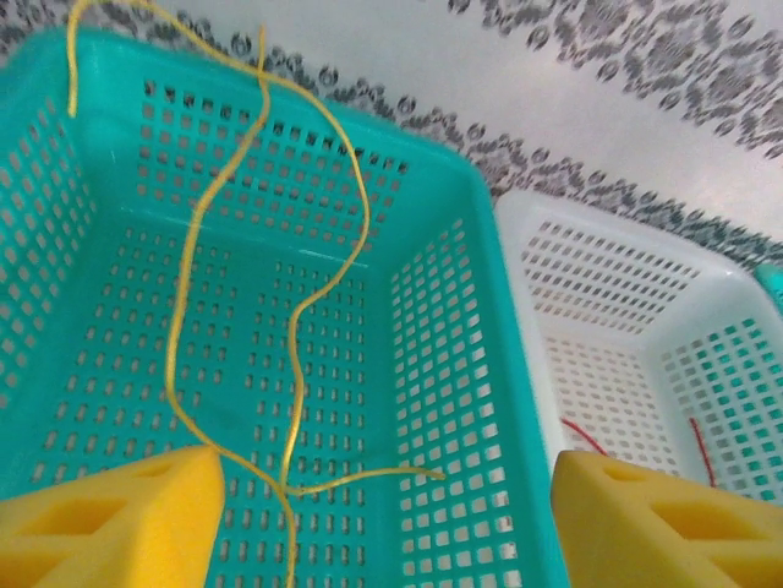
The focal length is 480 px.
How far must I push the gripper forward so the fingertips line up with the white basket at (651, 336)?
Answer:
Roughly 12.3 inches.
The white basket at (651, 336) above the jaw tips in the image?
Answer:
Yes.
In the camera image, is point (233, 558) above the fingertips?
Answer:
No.
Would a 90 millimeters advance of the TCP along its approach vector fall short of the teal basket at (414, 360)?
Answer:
Yes.
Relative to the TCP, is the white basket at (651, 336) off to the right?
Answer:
Yes.
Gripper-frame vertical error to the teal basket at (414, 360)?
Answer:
3.9 inches down.
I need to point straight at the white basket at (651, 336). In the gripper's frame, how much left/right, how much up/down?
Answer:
9.6 inches right, then 6.0 inches down.
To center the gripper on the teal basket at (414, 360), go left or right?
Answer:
right
